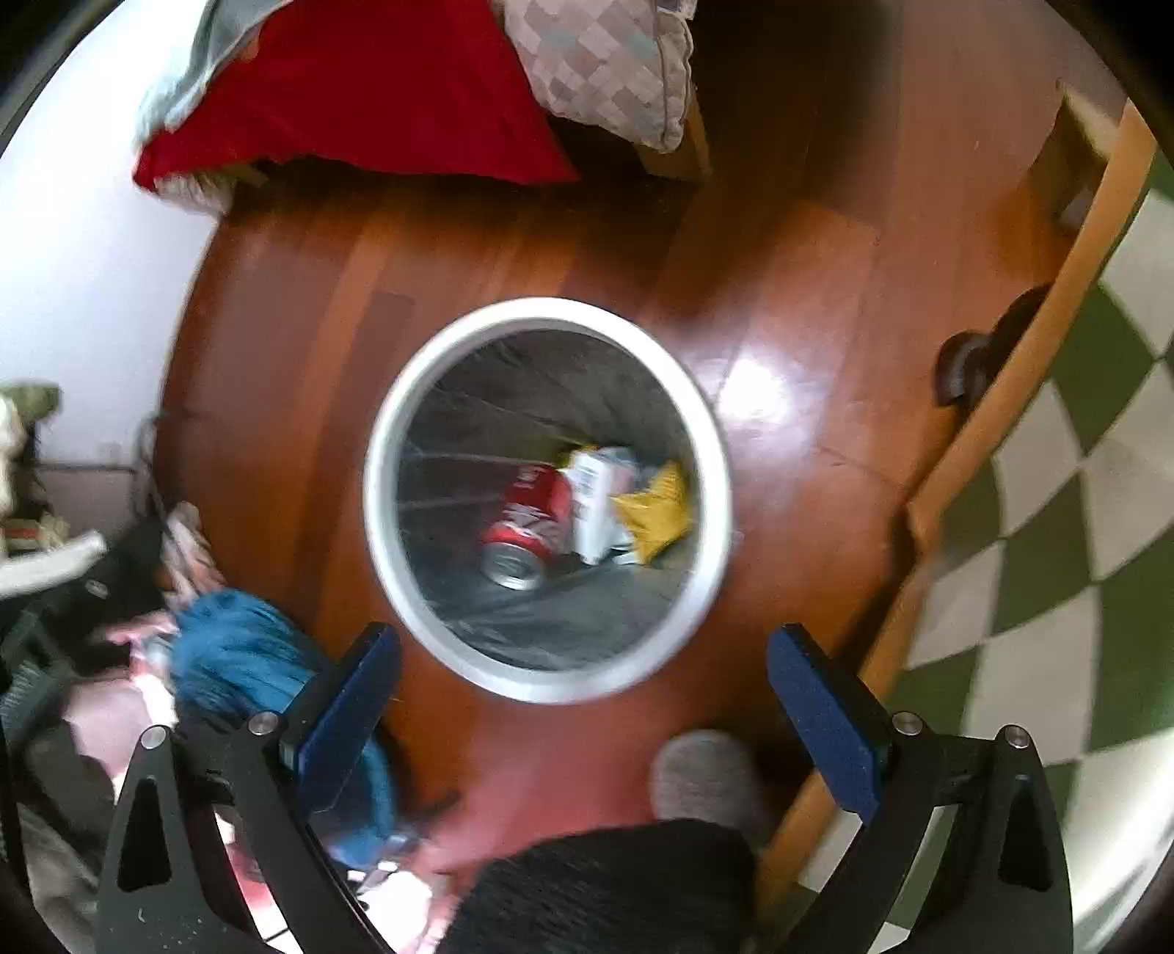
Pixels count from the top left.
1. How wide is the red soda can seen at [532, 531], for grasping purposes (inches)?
~2.4 inches
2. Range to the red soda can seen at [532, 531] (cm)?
~36.5 centimetres
